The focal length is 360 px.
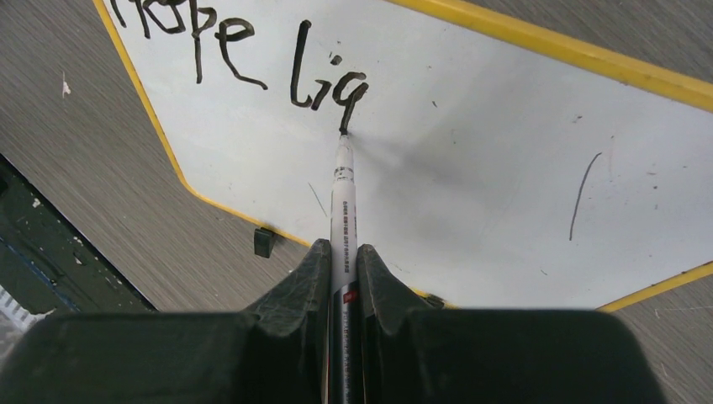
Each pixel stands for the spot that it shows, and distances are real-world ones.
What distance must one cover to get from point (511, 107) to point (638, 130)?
43mm

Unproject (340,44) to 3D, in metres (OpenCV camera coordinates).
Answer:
(-0.004, -0.063, 0.142)

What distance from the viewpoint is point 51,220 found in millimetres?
357

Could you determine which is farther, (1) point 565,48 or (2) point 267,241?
(2) point 267,241

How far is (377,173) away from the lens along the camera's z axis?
0.645 ft

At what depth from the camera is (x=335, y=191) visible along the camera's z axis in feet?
0.490

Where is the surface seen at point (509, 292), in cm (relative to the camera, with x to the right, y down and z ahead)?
(10.7, 5.8, 24.5)

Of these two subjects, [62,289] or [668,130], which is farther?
[62,289]

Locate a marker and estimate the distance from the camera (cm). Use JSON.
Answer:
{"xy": [342, 180], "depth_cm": 15.1}

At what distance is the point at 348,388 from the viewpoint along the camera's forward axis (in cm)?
9.5

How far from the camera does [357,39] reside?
13.7 centimetres

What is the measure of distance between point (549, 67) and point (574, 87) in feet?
0.038

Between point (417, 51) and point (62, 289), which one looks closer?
point (417, 51)

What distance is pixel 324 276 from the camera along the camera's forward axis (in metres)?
0.107

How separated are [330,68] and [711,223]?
0.167 meters

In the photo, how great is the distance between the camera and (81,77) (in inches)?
13.06

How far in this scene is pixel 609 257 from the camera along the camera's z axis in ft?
0.597
